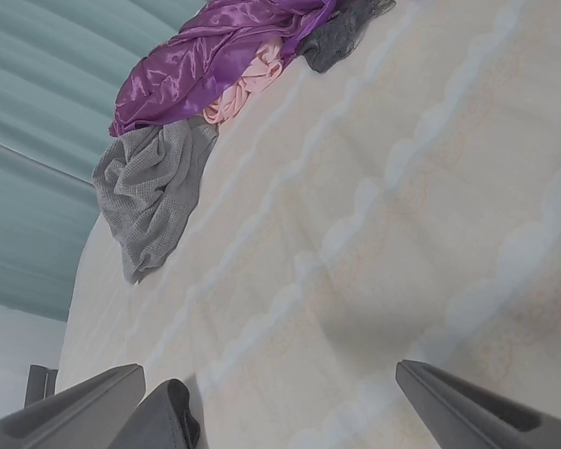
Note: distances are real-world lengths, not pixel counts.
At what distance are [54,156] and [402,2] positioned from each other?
175.6 centimetres

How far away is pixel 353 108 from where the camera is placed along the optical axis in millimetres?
184

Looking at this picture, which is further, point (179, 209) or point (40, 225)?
point (40, 225)

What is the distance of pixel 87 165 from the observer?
1380 mm

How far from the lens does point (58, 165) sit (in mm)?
1307

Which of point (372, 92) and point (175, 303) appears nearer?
point (372, 92)

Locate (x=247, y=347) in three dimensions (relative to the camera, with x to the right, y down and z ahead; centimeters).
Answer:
(-2.1, 8.0, 17.2)

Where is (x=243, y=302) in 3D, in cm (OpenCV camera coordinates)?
(-2.6, 5.5, 19.3)

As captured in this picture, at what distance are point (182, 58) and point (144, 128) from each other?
0.10m

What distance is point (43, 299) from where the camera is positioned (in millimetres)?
1866

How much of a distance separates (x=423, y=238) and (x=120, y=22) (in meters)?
1.54

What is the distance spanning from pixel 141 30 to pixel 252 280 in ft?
4.77

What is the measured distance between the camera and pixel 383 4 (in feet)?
0.64

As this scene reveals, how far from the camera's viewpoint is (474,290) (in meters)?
0.10

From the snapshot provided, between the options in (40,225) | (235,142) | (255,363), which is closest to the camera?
(255,363)

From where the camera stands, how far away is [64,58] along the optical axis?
1.00 m

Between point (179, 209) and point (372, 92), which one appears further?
point (179, 209)

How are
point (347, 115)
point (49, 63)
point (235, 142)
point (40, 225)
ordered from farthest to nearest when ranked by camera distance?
point (40, 225) > point (49, 63) > point (235, 142) > point (347, 115)

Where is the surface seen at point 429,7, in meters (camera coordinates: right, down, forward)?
(0.110, -0.156, 0.160)

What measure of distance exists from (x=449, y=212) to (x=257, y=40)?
0.27 metres

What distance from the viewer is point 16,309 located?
1816mm

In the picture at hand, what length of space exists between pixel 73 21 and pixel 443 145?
1590mm

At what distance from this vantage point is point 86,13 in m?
0.93
